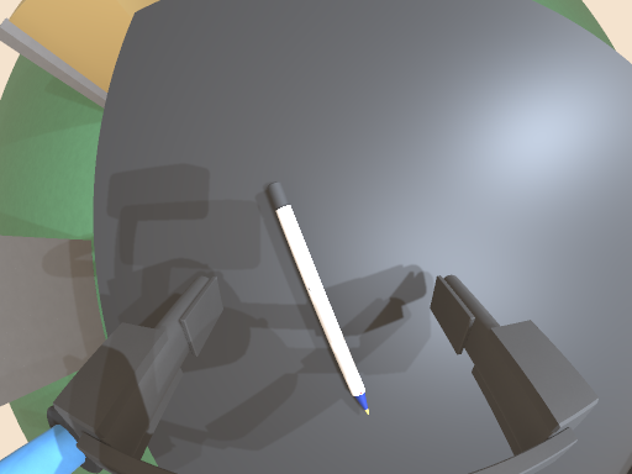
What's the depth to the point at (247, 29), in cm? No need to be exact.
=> 15 centimeters
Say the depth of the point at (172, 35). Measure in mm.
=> 152 millimeters
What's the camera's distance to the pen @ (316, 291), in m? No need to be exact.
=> 0.13 meters
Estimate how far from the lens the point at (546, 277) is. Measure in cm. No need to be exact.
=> 14 centimeters
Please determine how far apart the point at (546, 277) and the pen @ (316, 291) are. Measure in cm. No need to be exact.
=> 17 centimeters
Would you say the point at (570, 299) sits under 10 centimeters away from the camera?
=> no
